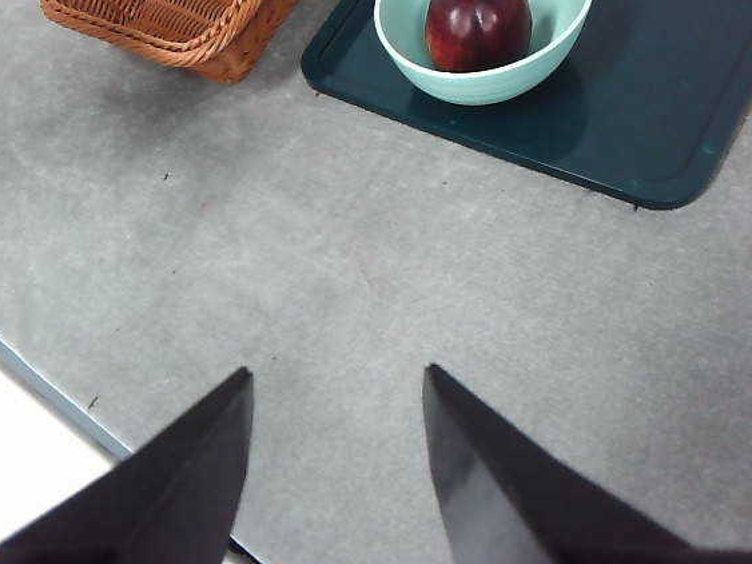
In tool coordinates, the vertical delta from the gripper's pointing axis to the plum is 0.066 m up.
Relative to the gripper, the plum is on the right.
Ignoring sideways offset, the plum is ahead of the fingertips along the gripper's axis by 0.248 m.
